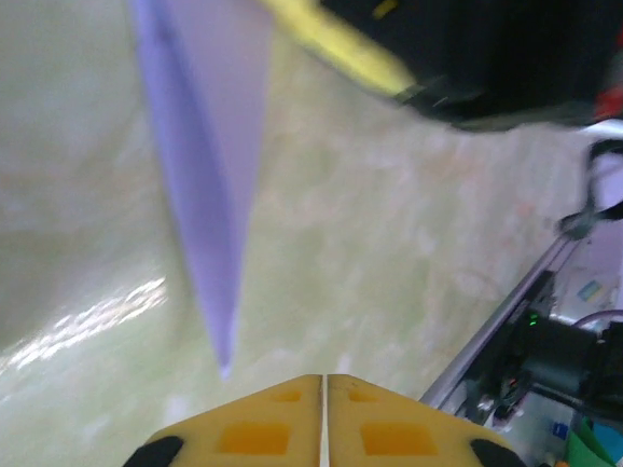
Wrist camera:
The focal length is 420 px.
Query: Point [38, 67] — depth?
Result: About 0.093 m
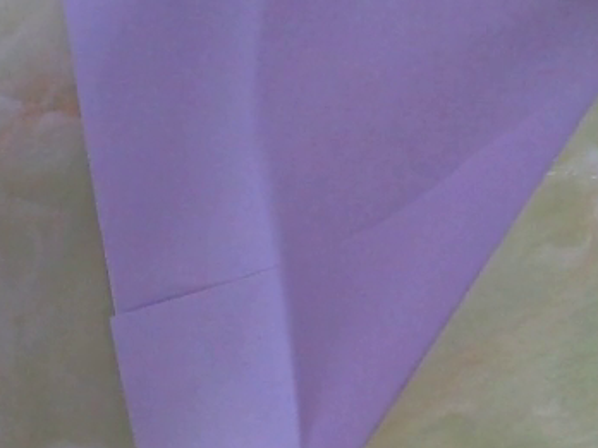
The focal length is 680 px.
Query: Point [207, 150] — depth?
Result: About 0.121 m
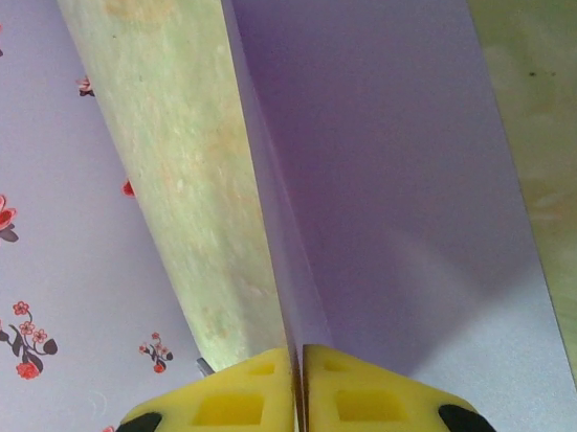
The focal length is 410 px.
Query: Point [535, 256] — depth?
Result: About 0.088 m
